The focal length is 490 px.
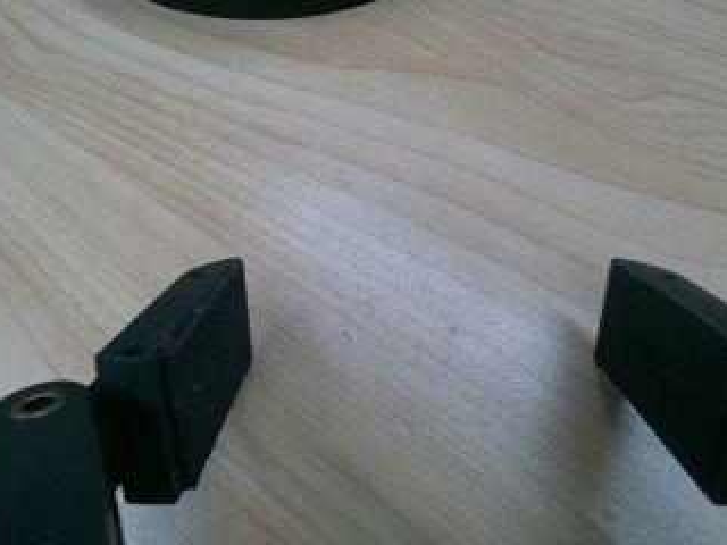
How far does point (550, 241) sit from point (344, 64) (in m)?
0.08

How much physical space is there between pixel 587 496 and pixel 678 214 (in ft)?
0.23

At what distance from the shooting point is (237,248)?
0.380 feet

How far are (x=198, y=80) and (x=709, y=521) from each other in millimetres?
158

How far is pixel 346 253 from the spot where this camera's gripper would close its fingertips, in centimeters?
2.2

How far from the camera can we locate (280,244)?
11.6 centimetres

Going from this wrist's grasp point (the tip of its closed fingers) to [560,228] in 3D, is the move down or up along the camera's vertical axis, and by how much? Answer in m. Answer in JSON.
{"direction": "up", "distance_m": 0.019}

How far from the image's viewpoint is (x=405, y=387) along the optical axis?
9.9 centimetres

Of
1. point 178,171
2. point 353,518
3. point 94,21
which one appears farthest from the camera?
point 94,21

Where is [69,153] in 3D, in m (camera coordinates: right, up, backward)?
(-0.077, 0.031, -0.131)

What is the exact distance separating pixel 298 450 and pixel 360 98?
9.3cm

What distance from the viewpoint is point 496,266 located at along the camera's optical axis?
0.11m

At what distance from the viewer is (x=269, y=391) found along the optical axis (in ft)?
0.33

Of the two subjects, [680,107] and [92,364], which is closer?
[92,364]

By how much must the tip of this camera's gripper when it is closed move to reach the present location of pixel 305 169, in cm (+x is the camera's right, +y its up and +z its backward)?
(-2.8, 3.5, -1.4)

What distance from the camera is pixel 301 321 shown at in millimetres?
107

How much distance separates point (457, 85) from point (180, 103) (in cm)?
7.7

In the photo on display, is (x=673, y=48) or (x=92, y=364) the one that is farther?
(x=673, y=48)

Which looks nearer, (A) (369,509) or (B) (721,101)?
(A) (369,509)

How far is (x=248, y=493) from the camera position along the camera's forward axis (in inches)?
3.59

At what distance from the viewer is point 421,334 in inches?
4.10

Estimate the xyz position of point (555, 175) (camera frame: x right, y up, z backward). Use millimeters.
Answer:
(48, 24, -122)

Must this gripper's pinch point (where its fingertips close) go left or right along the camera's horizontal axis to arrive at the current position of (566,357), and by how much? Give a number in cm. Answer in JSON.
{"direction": "right", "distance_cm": 2.9}

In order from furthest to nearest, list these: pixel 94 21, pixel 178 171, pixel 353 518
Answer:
pixel 94 21 → pixel 178 171 → pixel 353 518

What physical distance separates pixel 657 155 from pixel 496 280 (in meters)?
0.06

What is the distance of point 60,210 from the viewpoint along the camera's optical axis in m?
0.12

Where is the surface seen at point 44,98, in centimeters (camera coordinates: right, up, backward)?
(-9.0, 4.9, -14.1)
